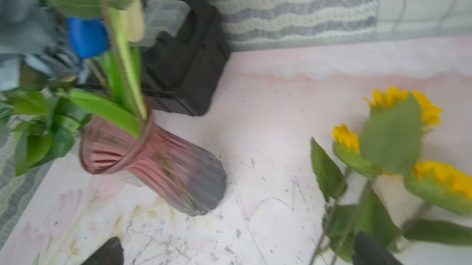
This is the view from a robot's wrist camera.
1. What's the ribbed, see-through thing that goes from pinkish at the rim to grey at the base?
It's a vase with stems in it.
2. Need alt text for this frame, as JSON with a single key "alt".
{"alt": "Tabletop with yellow flowers on the right and a tinted vase holding stems and greenery on the left, next to a dark bin."}
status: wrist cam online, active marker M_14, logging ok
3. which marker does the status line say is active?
The active marker is M_14.
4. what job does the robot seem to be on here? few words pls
Arranging flowers in a vase
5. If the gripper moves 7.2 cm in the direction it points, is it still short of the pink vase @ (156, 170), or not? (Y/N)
Y.
